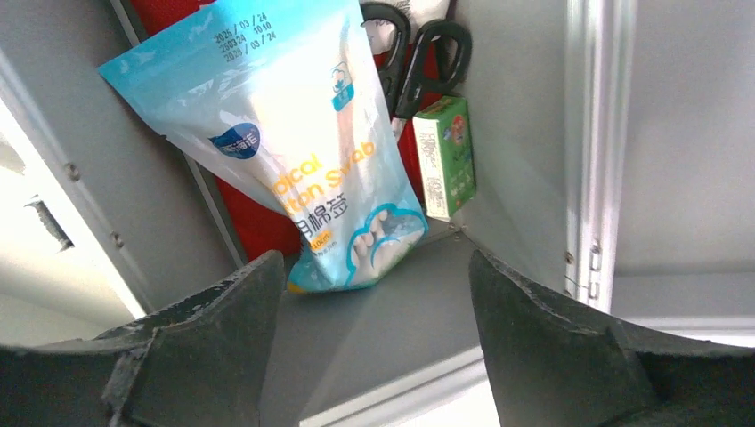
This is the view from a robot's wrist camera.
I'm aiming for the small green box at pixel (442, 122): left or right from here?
right
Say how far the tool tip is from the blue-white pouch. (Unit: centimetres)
8.2cm
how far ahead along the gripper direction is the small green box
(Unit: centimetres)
7.2cm
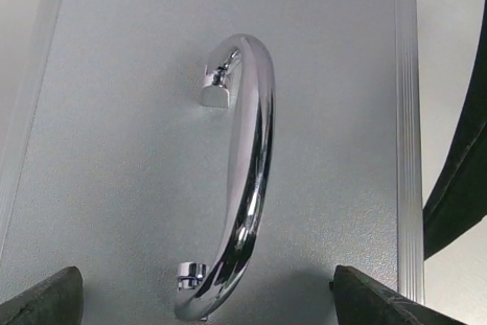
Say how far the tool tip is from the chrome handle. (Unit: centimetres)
2.7cm
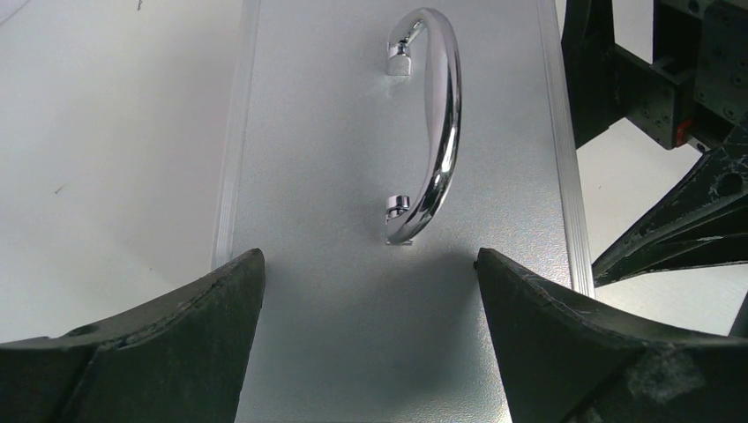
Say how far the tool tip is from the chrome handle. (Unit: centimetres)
3.2cm
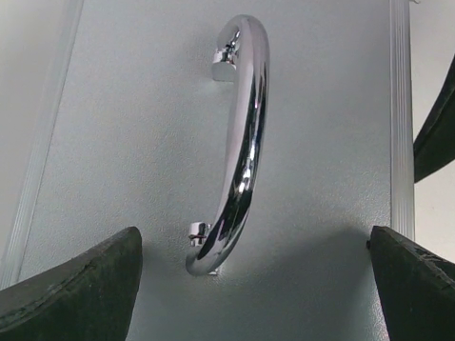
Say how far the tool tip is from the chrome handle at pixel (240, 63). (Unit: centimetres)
6.1cm
